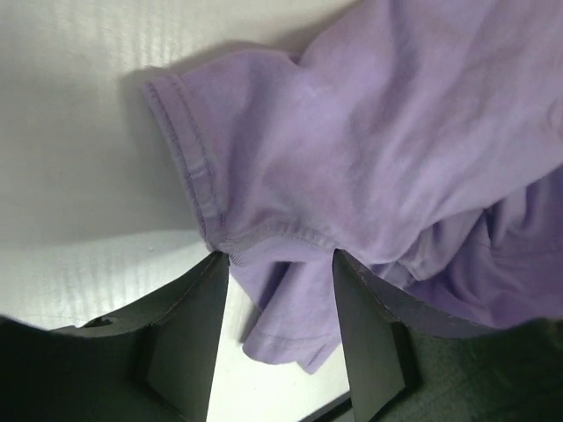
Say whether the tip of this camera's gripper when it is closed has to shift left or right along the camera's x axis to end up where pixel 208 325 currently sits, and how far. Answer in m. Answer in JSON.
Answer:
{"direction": "left", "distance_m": 0.022}

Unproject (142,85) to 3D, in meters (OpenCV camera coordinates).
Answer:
(-0.046, -0.043, 0.112)

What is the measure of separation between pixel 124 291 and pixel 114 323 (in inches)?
3.10

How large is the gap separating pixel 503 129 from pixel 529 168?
5.2cm

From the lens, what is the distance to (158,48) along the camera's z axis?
0.363 feet

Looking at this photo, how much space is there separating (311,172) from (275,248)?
3.9 centimetres

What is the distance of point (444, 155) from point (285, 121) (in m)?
0.094

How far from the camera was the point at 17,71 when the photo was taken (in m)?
0.093

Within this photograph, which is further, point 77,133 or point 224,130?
point 224,130

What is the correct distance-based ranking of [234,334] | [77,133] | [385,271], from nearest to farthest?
1. [77,133]
2. [234,334]
3. [385,271]

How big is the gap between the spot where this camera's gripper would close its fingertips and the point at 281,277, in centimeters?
5.0

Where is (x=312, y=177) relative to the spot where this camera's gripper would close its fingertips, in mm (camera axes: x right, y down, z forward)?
(15, -35, 10)

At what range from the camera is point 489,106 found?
19.1 centimetres

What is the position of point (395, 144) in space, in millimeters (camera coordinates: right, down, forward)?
(55, -36, 170)

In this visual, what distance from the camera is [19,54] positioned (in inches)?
3.60

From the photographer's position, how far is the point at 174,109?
4.61 inches

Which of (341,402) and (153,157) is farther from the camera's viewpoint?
(341,402)

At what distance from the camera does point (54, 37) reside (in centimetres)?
9.4

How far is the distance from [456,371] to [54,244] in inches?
4.95

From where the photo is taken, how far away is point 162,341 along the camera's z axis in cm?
6.9

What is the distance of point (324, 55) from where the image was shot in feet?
0.477

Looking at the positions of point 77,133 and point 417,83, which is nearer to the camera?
point 77,133

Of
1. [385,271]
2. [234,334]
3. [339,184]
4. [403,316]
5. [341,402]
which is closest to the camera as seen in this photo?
[403,316]

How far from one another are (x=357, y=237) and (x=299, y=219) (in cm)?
3.7

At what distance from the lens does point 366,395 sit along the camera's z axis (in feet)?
0.295

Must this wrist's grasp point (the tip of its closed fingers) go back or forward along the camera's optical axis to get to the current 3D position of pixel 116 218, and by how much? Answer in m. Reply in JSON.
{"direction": "back", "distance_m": 0.022}

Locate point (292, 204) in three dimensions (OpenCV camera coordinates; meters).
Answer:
(0.004, -0.005, 0.156)
